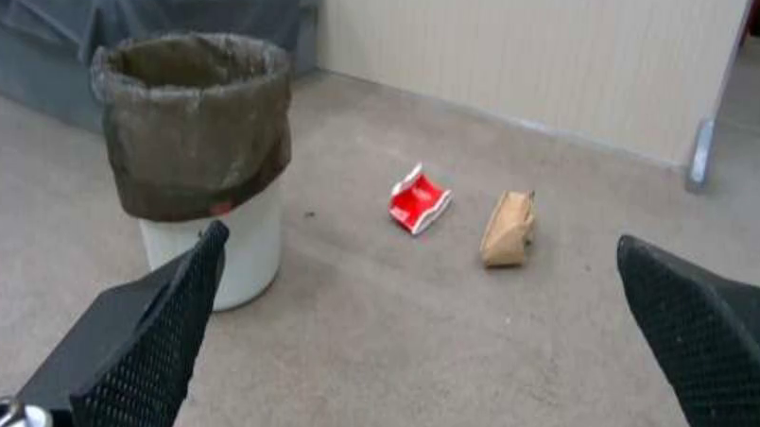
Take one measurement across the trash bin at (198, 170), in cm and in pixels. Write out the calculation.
Real span ≈ 21.5 cm
Opposite edges: (114, 172), (283, 170)
Span in pixels = √((283 − 114)² + (172 − 170)²) = 169 px
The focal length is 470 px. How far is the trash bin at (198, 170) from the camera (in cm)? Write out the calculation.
Depth = focal length × real span ÷ span in pixels = 470 × 21.5 ÷ 169 = 59.8 cm
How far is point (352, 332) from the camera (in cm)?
69.4
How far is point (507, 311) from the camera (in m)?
0.758
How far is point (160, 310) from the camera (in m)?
0.086
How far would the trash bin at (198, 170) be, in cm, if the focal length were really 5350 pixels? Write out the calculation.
Depth = focal length × real span ÷ span in pixels = 5350 × 21.5 ÷ 169 = 680.6 cm
